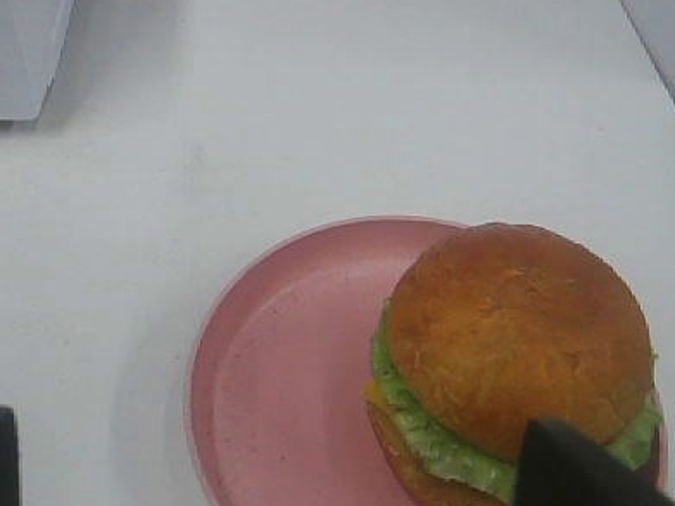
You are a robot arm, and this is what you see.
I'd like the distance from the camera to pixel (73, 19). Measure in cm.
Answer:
59.6cm.
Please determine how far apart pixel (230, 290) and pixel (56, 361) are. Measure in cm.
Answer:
9.1cm.
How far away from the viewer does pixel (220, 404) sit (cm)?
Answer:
39.6cm.
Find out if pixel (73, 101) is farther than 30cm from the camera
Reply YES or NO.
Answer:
YES.
